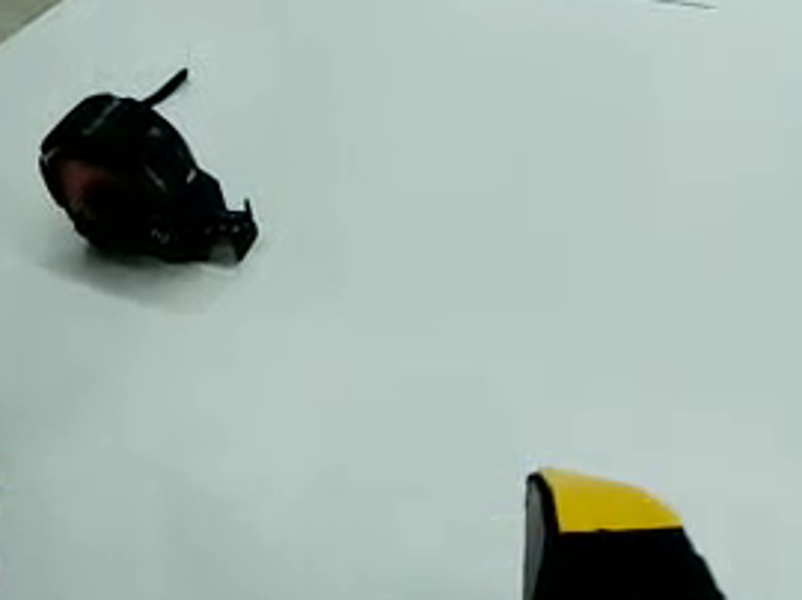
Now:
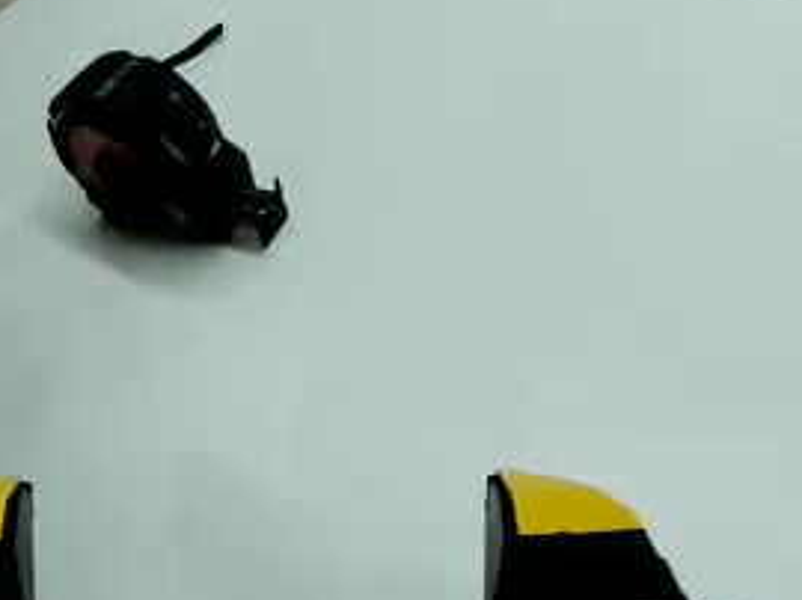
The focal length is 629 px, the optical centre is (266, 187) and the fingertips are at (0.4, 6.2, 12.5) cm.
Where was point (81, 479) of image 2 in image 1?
[85, 480]
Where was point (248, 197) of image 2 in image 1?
[221, 218]
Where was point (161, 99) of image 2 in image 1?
[144, 134]
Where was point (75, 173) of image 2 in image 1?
[64, 204]
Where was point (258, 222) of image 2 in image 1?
[233, 240]
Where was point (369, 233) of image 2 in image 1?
[336, 246]
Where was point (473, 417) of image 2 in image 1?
[459, 423]
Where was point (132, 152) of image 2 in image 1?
[123, 182]
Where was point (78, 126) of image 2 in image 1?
[69, 161]
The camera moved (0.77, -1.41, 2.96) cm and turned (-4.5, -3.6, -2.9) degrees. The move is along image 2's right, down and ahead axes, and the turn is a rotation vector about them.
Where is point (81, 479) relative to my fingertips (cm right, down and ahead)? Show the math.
Same point in image 1: (85, 480)
Lens distortion: large, but it has little effect on this depth
Corrected for the turn = (85, 480) rotated by (4.5, 3.6, 2.9) degrees = (119, 410)
Disparity in y = 410 - 479 = -69 px
Pixels from centre = 410 - 187 = 223 px
Depth = (focal length * move down - pixels from centre * move ahead) / disparity = (629 * (-1.41) - 223 * 2.96) / (-69) = (-886.89 - 660.08) / (-69) = -1546.97 / (-69) = 22.4 cm
Right of the camera ~ -7.4 cm
Down from the camera ~ 11.6 cm
Offset = (right, down, depth) - fingertips = (-7.4, 11.6, 22.4) - (0.4, 6.2, 12.5) = (-7.8, 5.4, 9.9) cm
Would the fingertips close on that exact spot? no
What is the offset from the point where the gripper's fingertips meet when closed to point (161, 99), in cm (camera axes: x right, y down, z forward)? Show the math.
Same point in image 1: (144, 134)
Lens distortion: small
Corrected for the turn = (144, 134) rotated by (4.5, 3.6, 2.9) degrees = (188, 79)
Disparity in x = 188 - 161 = 27 px
Pixels from centre = 188 - 266 = -78 px
Depth = (focal length * move right - pixels from centre * move ahead) / disparity = (629 * 0.77 - (-78) * 2.96) / 27 = (484.33 - (-230.88)) / 27 = 715.21 / 27 = 26.5 cm
Right of the camera = (x - centre x) * depth / focal length = (161 - 266) * 26.5 / 629 = -4.4 cm
Down from the camera = (y - centre y) * depth / focal length = (99 - 187) * 26.5 / 629 = -3.7 cm
Offset = (right, down, depth) - fingertips = (-4.4, -3.7, 26.5) - (0.4, 6.2, 12.5) = (-4.8, -9.9, 14.0) cm
Would the fingertips close on that exact spot? no
